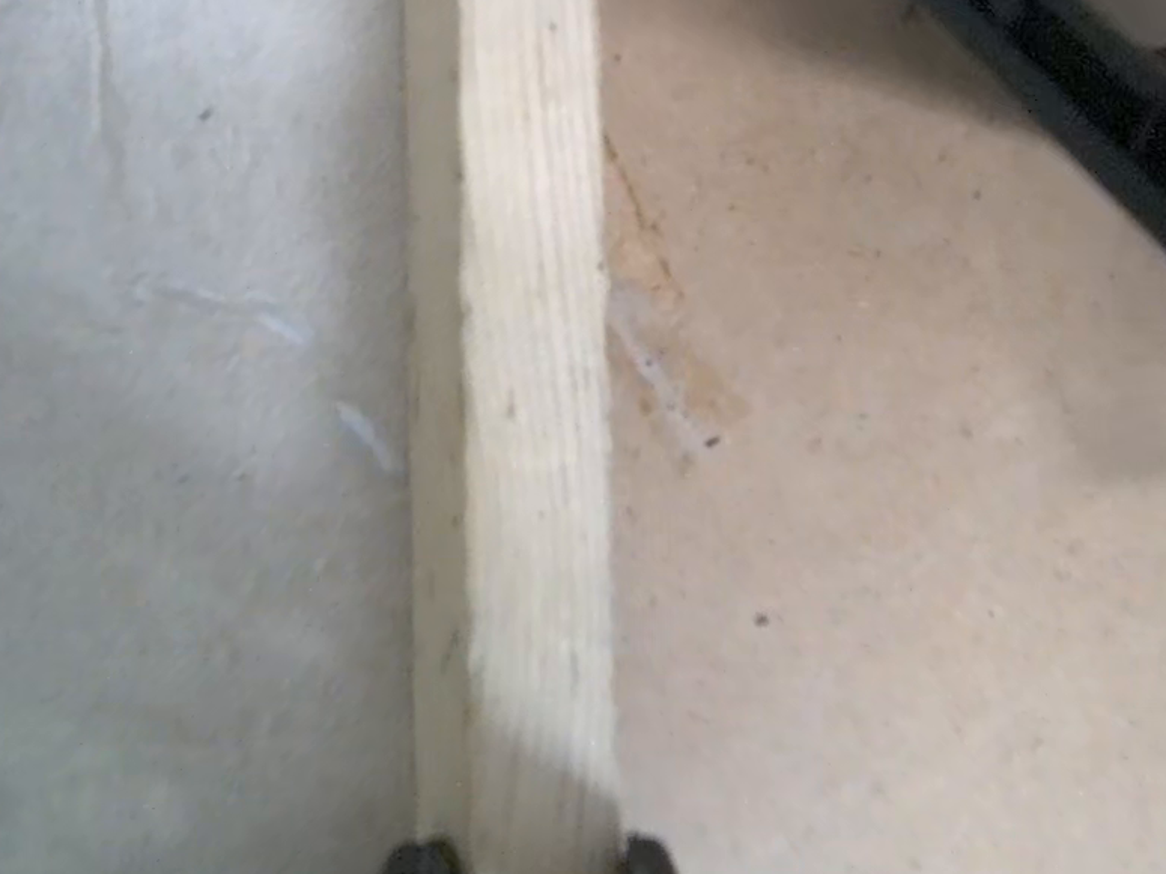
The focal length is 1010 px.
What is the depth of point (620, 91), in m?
0.117
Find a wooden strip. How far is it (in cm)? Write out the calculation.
Location: (527, 531)
Endpoints: (413, 355), (603, 351)
Size in pixels = √((603 − 413)² + (355 − 351)²) = 190 px
Actual size ≈ 1.9 cm
Depth = focal length × actual size / size in pixels = 1010 × 1.9 / 190 = 10.1 cm
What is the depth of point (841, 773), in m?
0.121
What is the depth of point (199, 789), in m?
0.098
